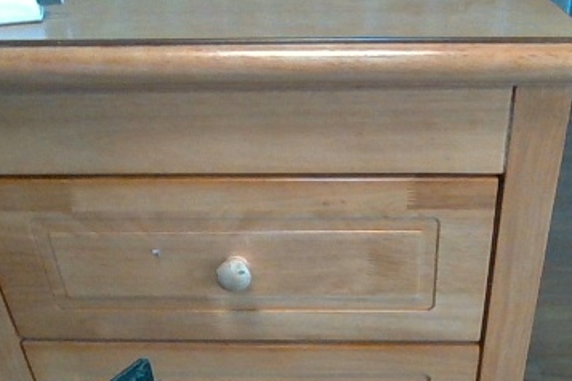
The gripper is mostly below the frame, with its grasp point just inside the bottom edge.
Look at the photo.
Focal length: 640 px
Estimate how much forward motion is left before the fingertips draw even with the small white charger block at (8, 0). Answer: 0.353 m
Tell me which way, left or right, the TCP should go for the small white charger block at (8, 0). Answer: left
